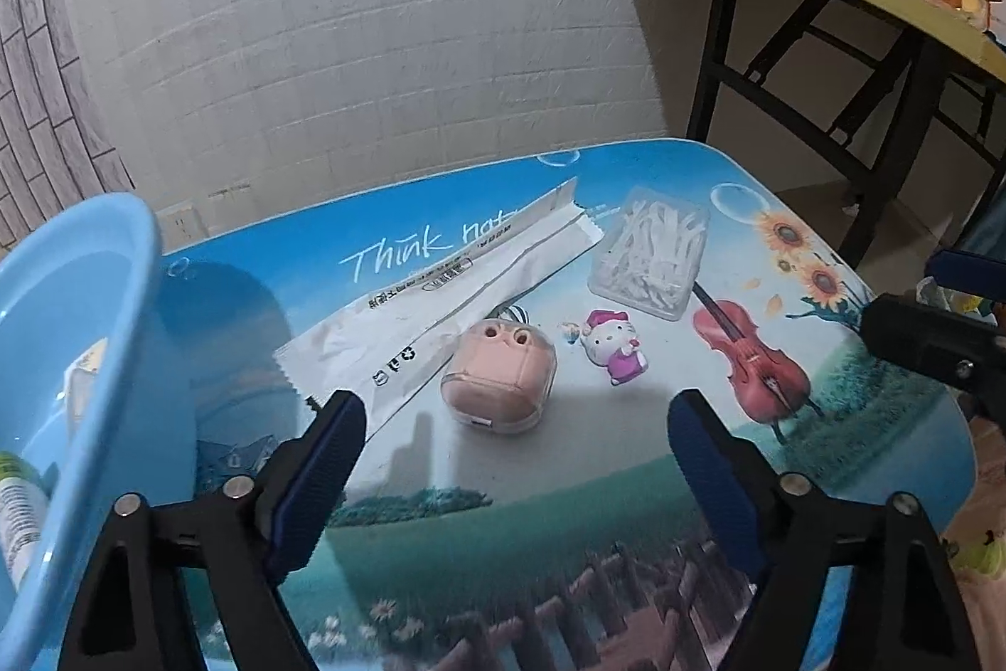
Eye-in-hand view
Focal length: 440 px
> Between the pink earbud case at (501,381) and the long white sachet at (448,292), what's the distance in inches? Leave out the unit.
2.3
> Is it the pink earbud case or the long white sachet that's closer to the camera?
pink earbud case
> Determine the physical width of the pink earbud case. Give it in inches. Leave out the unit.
1.6
